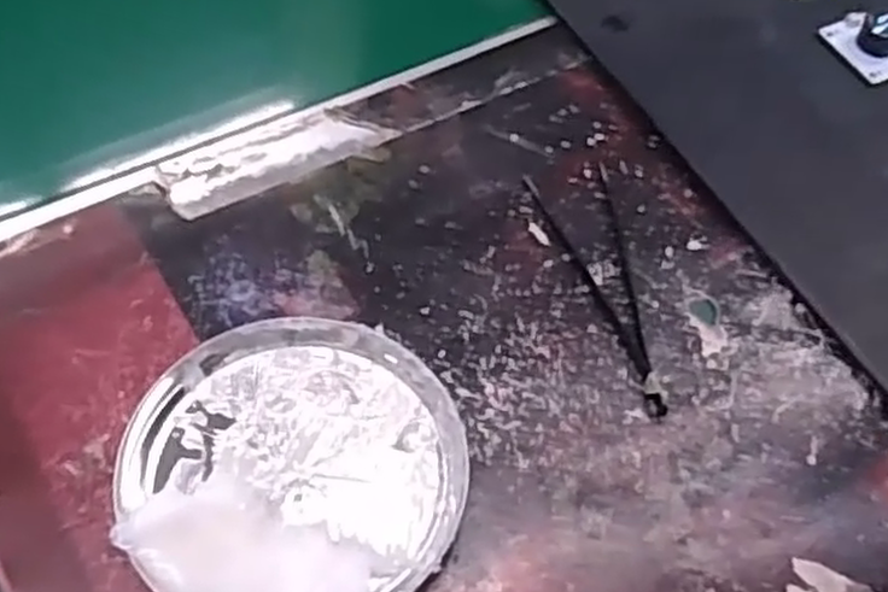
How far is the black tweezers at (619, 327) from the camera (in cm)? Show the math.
Edges: (529, 176), (664, 417)
Physical span parallel to the image plane ≈ 12.3 cm
Span in the image = √((664 − 529)² + (417 − 176)²) = 276 px
Focal length ≈ 880 px
Distance = focal length × physical span ÷ span in the image = 880 × 12.3 ÷ 276 = 39.2 cm
